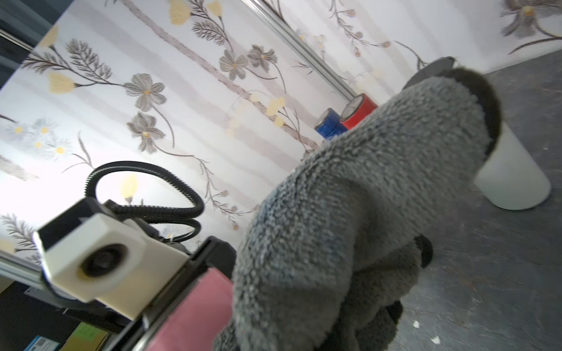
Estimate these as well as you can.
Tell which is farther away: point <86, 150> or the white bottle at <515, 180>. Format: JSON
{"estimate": "point <86, 150>"}

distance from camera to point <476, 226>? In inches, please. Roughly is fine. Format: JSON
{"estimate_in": 12}

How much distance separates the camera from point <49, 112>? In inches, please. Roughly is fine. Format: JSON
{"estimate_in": 24}

